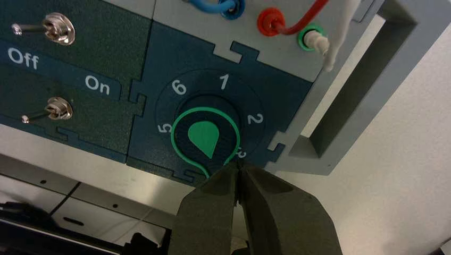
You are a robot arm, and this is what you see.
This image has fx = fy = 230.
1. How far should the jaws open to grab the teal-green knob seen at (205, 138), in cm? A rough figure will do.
4 cm
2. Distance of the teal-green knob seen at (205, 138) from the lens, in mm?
131 mm
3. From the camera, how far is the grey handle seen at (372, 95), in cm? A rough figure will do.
13 cm
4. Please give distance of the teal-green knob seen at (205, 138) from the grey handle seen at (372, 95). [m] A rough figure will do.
0.10 m
